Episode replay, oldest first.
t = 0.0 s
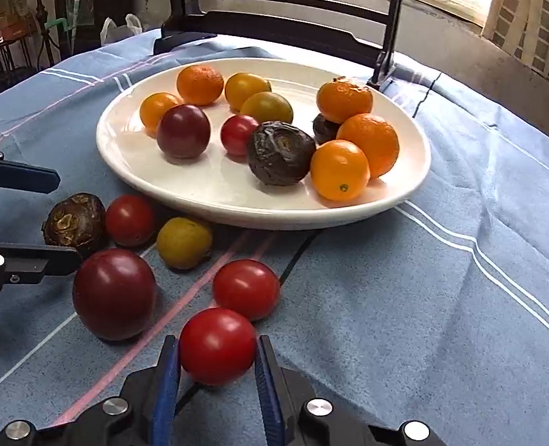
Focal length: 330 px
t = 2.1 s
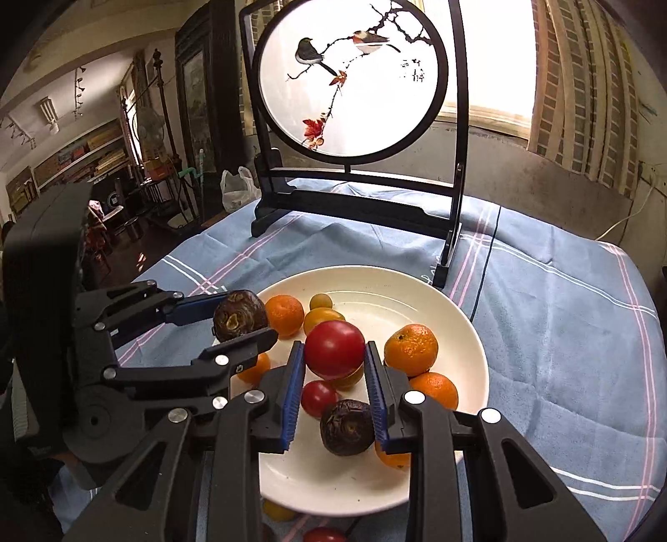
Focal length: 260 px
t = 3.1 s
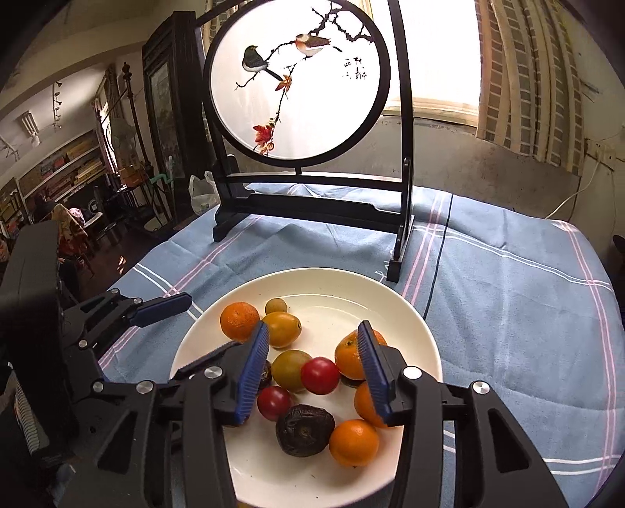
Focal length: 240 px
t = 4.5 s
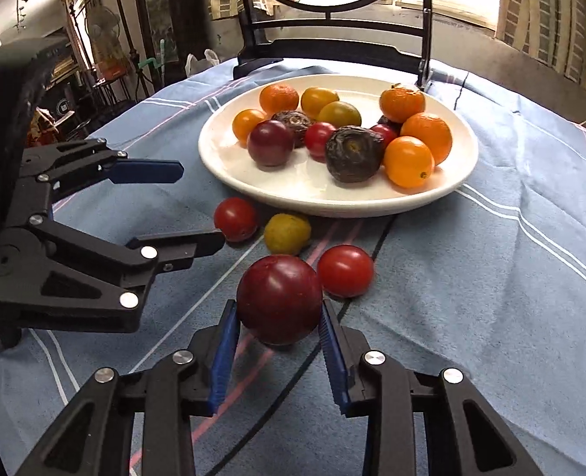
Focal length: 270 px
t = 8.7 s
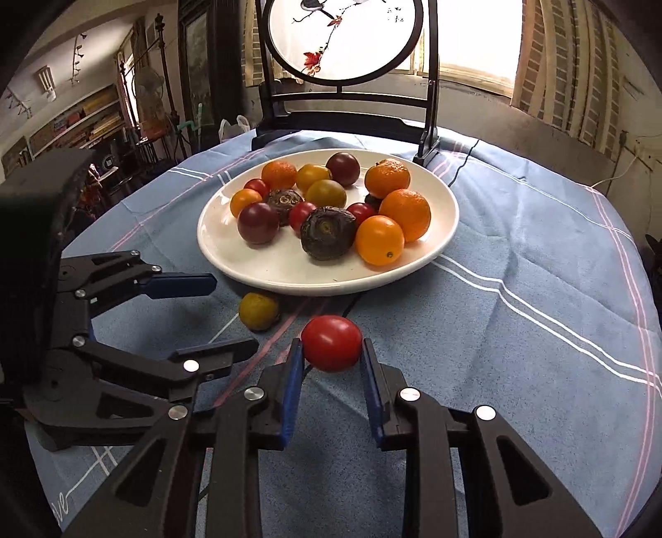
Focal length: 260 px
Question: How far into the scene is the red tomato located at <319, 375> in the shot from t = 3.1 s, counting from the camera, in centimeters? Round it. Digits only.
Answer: 16

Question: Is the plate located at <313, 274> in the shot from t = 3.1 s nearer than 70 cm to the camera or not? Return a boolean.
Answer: true

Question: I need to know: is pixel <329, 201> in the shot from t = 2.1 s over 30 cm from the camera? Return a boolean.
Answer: true

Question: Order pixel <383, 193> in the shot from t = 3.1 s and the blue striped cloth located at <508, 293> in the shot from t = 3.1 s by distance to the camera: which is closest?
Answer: blue striped cloth located at <508, 293> in the shot from t = 3.1 s

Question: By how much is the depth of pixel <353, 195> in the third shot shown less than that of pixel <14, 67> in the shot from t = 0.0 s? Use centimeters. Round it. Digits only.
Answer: 176

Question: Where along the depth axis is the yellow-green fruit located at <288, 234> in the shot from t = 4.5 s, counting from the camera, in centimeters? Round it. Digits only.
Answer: 15

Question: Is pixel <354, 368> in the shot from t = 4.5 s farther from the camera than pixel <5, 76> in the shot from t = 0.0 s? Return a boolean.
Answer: false

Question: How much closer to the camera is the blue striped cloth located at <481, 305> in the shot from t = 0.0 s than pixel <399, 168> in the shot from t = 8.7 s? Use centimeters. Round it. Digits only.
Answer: 4

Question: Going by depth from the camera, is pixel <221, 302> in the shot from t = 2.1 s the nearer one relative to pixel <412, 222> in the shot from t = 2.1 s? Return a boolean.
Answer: true

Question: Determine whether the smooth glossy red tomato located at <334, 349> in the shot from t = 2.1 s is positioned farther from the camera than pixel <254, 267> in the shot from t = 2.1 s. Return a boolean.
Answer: false

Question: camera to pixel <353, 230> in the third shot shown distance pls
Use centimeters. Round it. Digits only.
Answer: 41

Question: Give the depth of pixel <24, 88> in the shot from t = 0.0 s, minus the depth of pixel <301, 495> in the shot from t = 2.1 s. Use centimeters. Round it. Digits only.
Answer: 22

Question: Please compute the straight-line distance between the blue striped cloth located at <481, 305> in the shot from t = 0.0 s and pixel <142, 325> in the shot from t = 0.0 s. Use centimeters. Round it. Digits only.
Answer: 19

